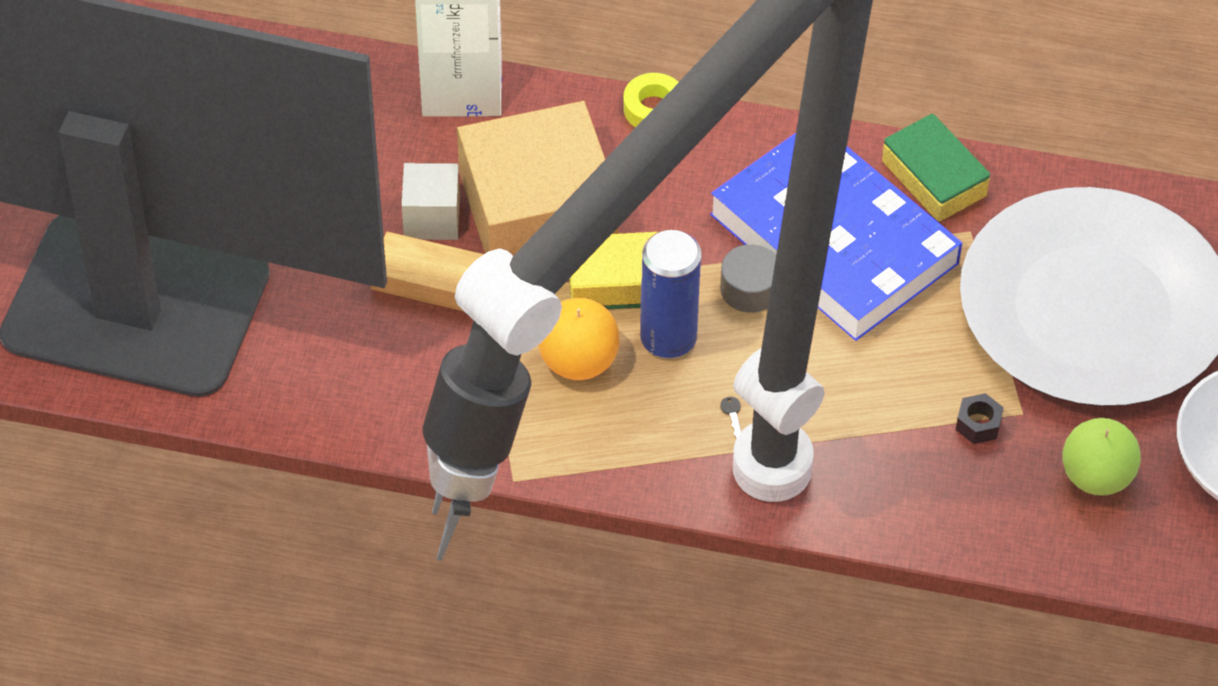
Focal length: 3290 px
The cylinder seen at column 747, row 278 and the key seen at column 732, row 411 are 0.4 feet apart.
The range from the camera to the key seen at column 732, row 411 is 9.9 feet.
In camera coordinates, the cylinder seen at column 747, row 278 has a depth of 10.0 feet.
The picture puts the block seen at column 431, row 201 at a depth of 10.1 feet.
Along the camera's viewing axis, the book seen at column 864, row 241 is 10.1 feet out.
